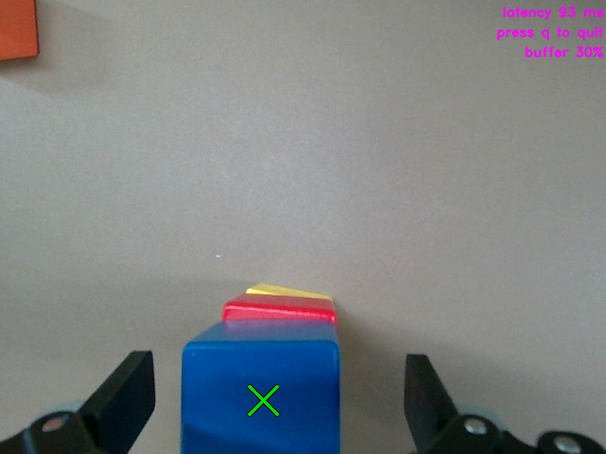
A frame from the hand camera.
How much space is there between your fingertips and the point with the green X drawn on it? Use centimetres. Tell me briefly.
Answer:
Estimated at 2.2cm.
